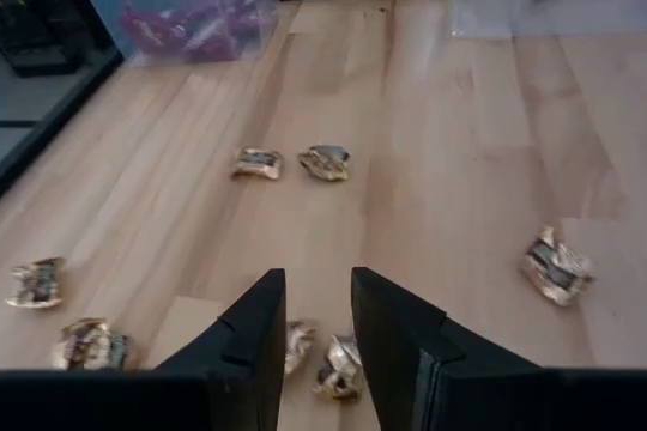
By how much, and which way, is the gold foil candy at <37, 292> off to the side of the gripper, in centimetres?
Close to 20.2 centimetres left.

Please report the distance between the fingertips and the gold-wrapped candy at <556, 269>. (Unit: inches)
Something like 8.5 inches.

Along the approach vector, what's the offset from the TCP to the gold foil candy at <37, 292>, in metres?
0.170 metres or so.

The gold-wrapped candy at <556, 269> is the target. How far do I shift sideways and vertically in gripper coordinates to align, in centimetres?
The gripper should go 16.6 centimetres right and 5.9 centimetres down.

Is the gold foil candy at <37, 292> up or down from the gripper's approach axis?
In the gripper frame, pointing straight at the gold foil candy at <37, 292> requires the gripper to move down.

